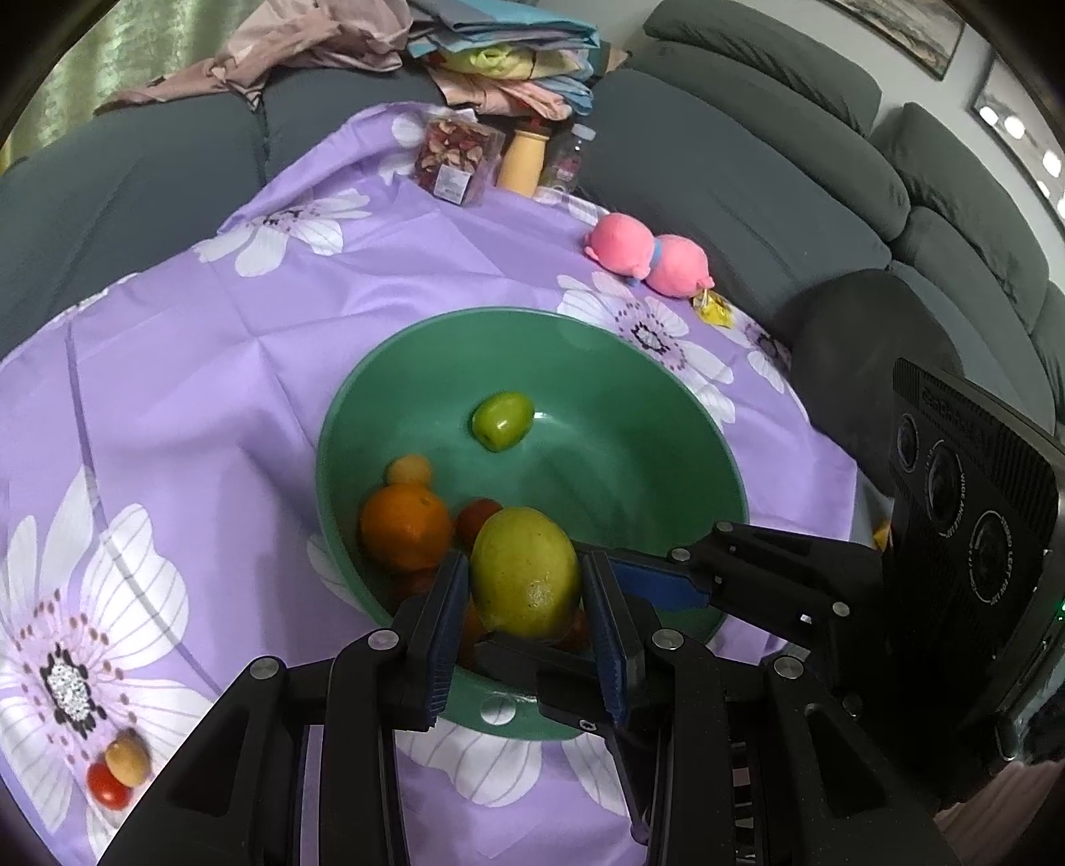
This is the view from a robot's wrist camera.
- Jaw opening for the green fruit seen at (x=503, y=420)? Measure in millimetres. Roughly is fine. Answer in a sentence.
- Width-wise, the green fruit seen at (x=503, y=420) comes in at 41 millimetres.
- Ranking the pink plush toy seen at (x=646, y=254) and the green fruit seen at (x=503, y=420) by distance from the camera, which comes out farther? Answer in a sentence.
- Depth comparison of the pink plush toy seen at (x=646, y=254) and the green fruit seen at (x=503, y=420): the farther is the pink plush toy.
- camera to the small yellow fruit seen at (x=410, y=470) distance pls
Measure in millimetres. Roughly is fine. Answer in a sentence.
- In this image, the depth of the small yellow fruit seen at (x=410, y=470) is roughly 213 millimetres.
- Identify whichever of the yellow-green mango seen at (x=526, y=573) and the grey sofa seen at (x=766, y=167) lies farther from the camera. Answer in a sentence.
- Looking at the yellow-green mango seen at (x=526, y=573) and the grey sofa seen at (x=766, y=167), the one further back is the grey sofa.
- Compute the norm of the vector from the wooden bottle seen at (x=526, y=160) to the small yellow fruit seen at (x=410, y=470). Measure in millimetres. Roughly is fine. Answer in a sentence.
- The real-world distance between the wooden bottle seen at (x=526, y=160) and the small yellow fruit seen at (x=410, y=470) is approximately 580 millimetres.
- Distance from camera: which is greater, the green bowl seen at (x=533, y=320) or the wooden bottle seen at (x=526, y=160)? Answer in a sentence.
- Checking the green bowl seen at (x=533, y=320) against the wooden bottle seen at (x=526, y=160), the farther from the camera turns out to be the wooden bottle.
